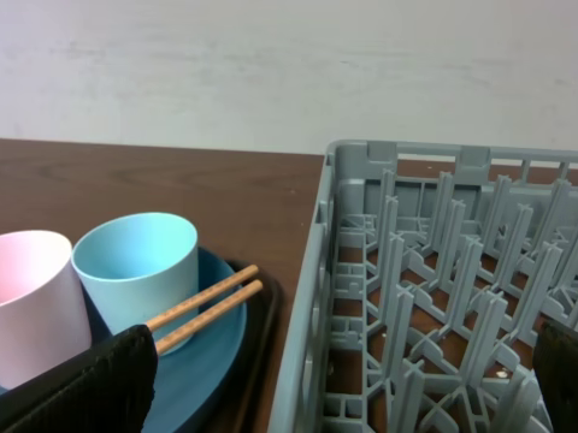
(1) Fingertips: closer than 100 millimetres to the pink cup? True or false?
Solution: False.
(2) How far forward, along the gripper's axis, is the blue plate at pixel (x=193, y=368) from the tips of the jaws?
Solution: About 132 millimetres.
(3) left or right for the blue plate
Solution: Left.
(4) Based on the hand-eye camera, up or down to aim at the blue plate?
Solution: Down.
